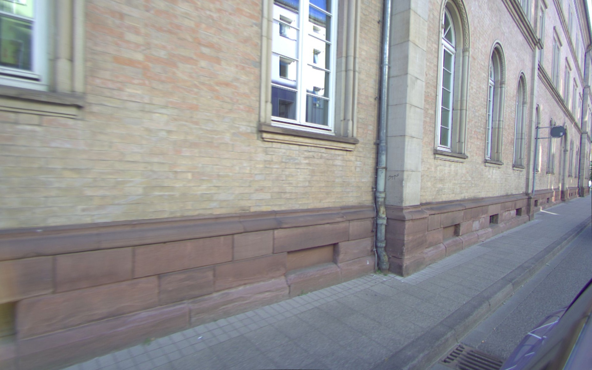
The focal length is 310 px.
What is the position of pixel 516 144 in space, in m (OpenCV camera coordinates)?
(6.59, -1.05, 8.98)

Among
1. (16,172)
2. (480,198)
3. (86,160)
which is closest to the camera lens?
(16,172)

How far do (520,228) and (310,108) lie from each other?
7.49 m

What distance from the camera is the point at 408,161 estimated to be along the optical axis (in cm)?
434

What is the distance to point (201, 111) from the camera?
2.76 m

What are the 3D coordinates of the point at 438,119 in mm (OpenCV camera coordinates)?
(2733, -1109, 5692)

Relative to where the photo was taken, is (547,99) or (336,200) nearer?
(336,200)

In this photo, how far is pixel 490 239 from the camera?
6.78m

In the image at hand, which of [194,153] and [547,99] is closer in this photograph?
[194,153]

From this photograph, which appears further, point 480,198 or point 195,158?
point 480,198

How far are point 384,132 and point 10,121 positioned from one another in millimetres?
3966

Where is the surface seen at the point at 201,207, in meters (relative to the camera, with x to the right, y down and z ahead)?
(-0.83, 0.23, 2.80)

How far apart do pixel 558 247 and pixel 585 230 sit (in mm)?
4343

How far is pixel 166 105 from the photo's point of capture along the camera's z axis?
2570 millimetres

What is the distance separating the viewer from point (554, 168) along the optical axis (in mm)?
17317

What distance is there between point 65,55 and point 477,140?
723cm

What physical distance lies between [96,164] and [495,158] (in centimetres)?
853

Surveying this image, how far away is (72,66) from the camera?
2144mm

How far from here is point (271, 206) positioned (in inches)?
130

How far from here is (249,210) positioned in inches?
122

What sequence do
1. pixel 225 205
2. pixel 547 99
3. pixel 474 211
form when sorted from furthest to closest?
1. pixel 547 99
2. pixel 474 211
3. pixel 225 205

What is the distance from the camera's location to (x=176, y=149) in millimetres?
2663

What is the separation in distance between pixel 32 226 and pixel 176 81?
4.77 feet
